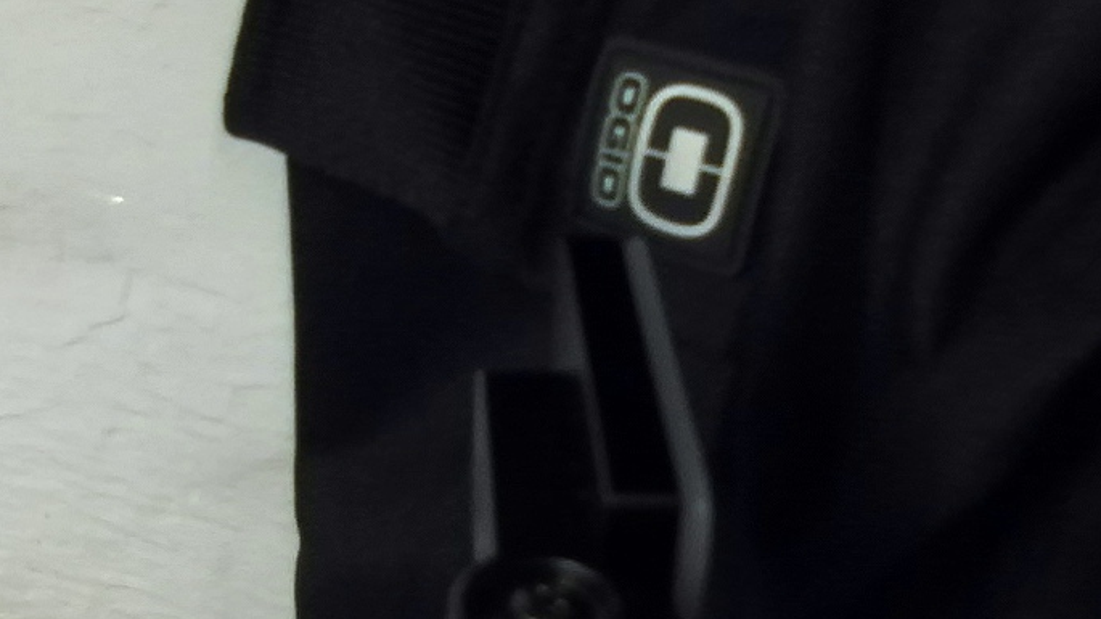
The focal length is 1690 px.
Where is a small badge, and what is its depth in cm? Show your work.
Position in the image: (677, 119)
Edges: (587, 135), (758, 175)
Span in pixels = sqrt((758 - 587)**2 + (175 - 135)**2) = 176 px
True span ~ 1.9 cm
Distance from the camera = focal length * true span / span in pixels = 1690 * 1.9 / 176 = 18.2 cm
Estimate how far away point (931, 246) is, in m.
0.177
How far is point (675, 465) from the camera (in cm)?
12.0
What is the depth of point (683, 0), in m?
0.181
